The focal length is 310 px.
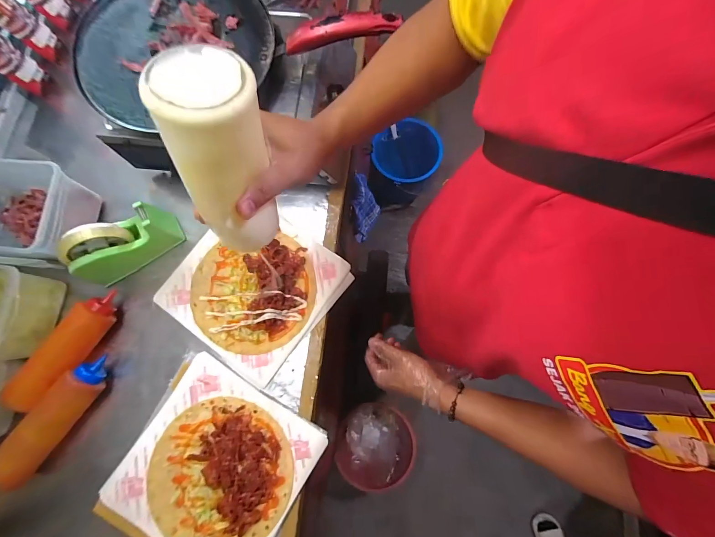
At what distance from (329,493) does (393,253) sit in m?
1.11

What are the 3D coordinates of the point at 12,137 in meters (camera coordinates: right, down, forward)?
(-0.692, -0.263, 0.627)

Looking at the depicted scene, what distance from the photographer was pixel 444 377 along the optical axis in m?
0.48

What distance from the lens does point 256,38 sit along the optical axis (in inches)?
18.84

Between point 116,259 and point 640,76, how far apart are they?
0.65 m

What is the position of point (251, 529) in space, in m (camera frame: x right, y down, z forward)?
(-0.152, 0.375, 0.450)

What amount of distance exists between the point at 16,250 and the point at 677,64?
2.409 ft

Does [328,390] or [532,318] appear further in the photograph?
[328,390]

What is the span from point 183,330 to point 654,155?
0.60 meters

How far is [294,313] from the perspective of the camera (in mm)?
527

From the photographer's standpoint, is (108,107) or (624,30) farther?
(108,107)

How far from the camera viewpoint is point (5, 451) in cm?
44.2

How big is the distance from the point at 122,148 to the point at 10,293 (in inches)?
11.29

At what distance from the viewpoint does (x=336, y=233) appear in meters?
0.55

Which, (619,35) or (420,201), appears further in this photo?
(420,201)

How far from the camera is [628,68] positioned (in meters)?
0.16

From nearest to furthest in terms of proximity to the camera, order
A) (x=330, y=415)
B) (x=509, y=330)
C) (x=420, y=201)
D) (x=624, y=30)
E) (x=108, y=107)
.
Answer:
(x=624, y=30) → (x=509, y=330) → (x=108, y=107) → (x=330, y=415) → (x=420, y=201)

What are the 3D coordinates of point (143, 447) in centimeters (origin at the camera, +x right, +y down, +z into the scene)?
(-33.0, 27.5, 48.1)

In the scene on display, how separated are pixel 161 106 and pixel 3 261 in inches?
20.92

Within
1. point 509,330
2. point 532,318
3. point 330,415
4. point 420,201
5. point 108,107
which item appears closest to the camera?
point 532,318

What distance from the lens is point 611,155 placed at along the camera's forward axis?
174 millimetres

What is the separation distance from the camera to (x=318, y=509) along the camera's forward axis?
133.2cm

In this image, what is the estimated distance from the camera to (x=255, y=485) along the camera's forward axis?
45.8cm
